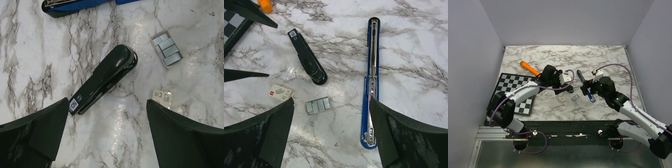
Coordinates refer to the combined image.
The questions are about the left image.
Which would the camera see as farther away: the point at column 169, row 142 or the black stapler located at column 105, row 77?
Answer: The black stapler located at column 105, row 77.
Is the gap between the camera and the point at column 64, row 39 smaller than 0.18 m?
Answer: No.
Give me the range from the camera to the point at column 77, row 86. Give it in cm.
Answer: ~26.6 cm.
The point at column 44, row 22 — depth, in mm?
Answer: ~283 mm.
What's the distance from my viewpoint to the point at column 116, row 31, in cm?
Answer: ~25.2 cm.
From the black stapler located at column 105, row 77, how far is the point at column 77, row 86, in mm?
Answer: ~90 mm.
